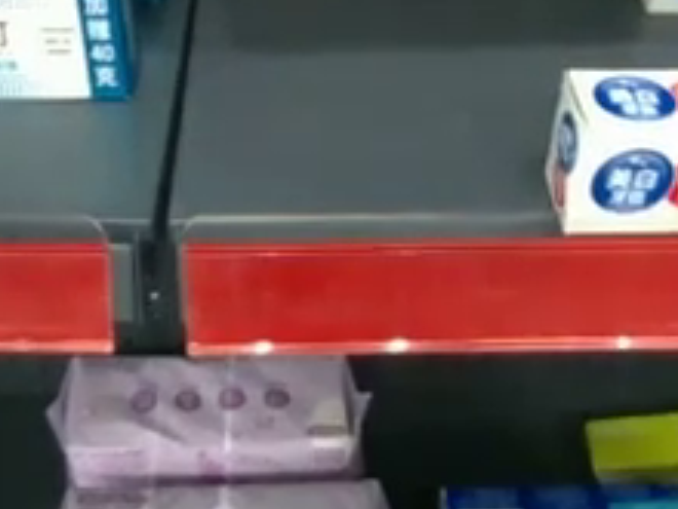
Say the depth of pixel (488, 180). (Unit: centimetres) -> I'd say 37.5cm.
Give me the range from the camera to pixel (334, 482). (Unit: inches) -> 25.4in, roughly.
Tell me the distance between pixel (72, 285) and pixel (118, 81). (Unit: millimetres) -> Close to 99mm.
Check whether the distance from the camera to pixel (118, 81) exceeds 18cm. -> Yes
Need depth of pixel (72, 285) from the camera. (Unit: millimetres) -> Roughly 349mm from the viewpoint.
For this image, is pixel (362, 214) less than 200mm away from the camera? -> No
